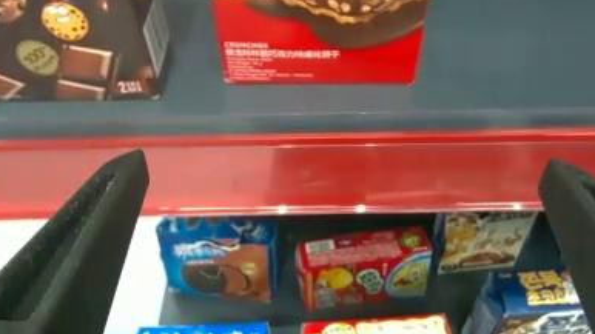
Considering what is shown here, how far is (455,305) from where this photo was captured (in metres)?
0.578

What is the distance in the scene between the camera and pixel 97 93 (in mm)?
248

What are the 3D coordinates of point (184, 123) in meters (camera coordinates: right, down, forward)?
(-0.053, -0.020, 0.239)

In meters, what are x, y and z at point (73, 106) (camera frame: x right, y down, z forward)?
(-0.109, -0.029, 0.247)

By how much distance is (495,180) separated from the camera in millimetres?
235

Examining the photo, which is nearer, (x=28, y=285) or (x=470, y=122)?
(x=28, y=285)

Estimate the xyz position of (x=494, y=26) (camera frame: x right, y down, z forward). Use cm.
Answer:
(10.8, -7.7, 28.0)

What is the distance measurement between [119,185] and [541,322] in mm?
427

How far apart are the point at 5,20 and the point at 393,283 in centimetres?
46.3

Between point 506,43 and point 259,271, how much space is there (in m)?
0.387

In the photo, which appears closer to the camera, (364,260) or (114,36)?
(114,36)

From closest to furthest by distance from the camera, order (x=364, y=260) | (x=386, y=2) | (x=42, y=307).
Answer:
(x=42, y=307) < (x=386, y=2) < (x=364, y=260)

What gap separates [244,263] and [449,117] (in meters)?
0.384

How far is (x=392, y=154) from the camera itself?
230mm

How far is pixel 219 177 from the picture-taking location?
23.5 centimetres

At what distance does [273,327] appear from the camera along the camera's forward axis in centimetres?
56.9

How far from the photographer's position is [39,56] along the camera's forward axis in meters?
0.230

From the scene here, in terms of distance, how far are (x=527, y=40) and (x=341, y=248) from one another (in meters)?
0.328

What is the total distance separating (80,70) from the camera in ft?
0.777

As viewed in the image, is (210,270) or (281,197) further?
(210,270)

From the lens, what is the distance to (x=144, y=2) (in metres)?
0.230

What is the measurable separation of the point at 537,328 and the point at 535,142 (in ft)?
0.912

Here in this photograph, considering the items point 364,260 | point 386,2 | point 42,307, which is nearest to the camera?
point 42,307
